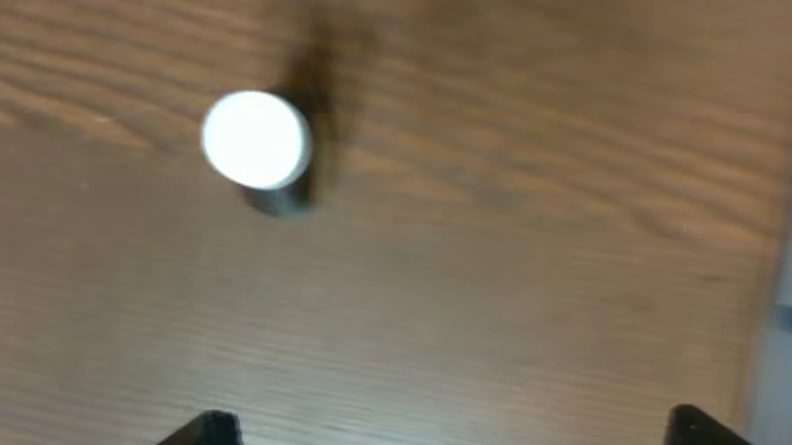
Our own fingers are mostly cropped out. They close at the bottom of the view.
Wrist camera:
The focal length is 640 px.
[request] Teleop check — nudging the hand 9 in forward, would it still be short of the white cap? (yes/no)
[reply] no
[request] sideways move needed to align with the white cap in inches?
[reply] left by 2.1 in
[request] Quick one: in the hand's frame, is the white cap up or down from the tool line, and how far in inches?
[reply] up by 0.3 in
